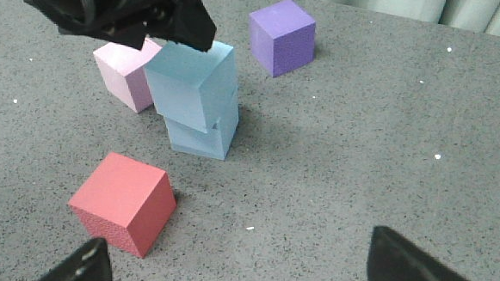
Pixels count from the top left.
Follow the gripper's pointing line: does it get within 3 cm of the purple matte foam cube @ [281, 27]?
no
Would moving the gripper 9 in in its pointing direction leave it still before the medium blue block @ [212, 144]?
yes
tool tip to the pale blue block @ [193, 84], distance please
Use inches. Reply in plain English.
The distance separating the pale blue block @ [193, 84] from the fingertips is 10.0 in.
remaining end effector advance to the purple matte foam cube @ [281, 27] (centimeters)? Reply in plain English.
In the gripper's forward direction, the gap from the tips to the purple matte foam cube @ [281, 27] measures 42.0 cm.
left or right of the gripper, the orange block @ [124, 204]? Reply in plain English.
With respect to the fingers, the orange block @ [124, 204] is located on the left.
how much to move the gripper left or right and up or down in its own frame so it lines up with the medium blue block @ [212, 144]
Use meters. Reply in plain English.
To center the medium blue block @ [212, 144] on the tool axis, the gripper moves 0.029 m left and 0.079 m down.
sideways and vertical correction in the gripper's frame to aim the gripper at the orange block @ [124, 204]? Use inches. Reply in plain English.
To line the gripper up with the orange block @ [124, 204] in its own frame, it should move 3.8 in left and 3.9 in down.
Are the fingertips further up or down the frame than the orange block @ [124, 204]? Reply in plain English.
In the frame, the fingertips appear further down.
